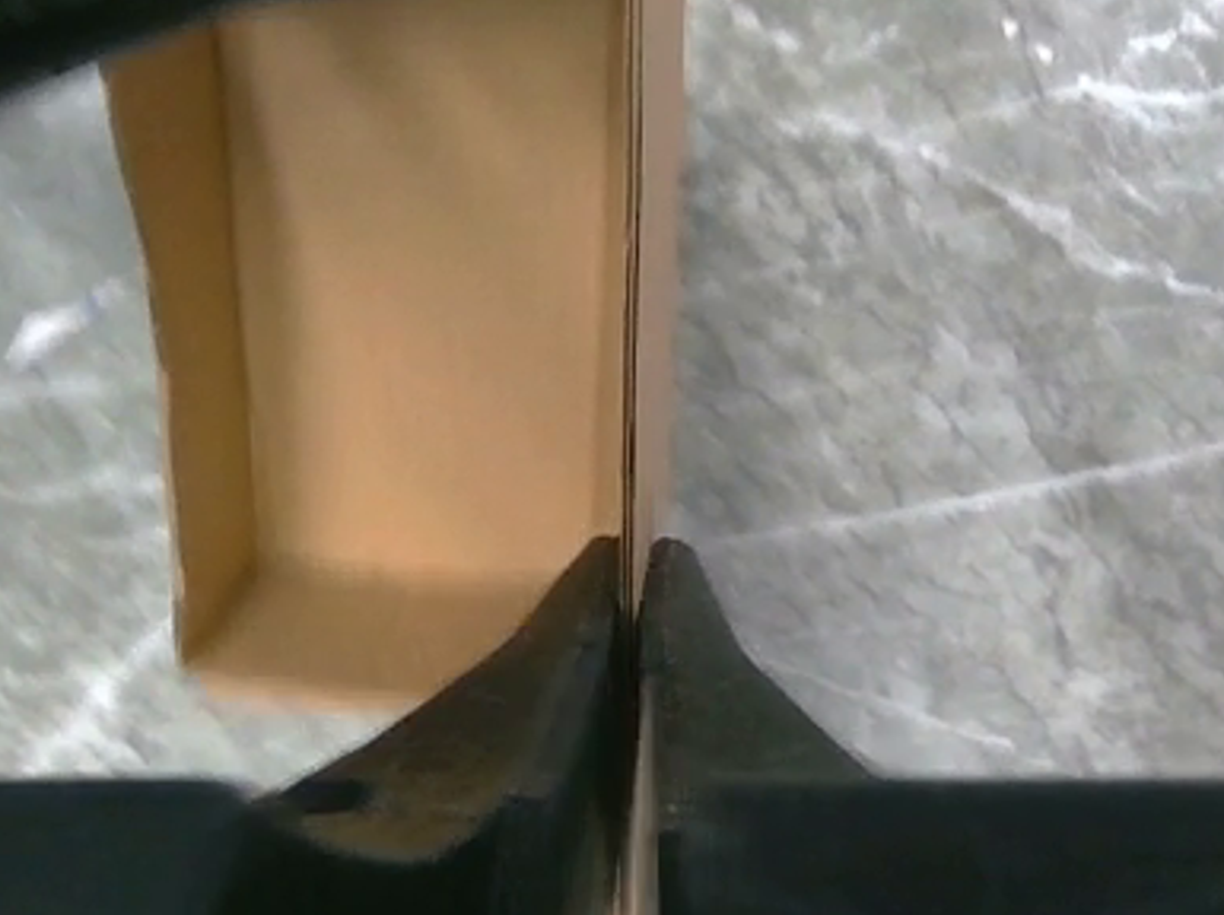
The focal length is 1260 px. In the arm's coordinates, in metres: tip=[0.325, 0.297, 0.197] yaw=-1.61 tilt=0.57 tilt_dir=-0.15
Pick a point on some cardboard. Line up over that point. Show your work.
Cardboard: pixel (408, 182)
Where the gripper would land: (620, 271)
Gap right in the picture ≈ -0.045 m
Gap up in the picture ≈ 0.029 m
Picture right, in the arm's axes = (cos(yaw), sin(yaw)) = (cos(-1.61), sin(-1.61)) = (-0.039, -0.999)
Picture up, in the arm's axes = (-sin(yaw), cos(yaw)) = (0.999, -0.039)
Move = gap right × picture right + gap up × picture up = -0.045 × (-0.039, -0.999) + 0.029 × (0.999, -0.039) = (0.031, 0.044) m
New position = tip + move = (0.325, 0.297) + (0.031, 0.044) = (0.356, 0.341) m
Distance to move = √(0.031² + 0.044²) = 0.054 m
Lined up before the move (within 0.02 m)? 0.054 ≥ 0.02, so no
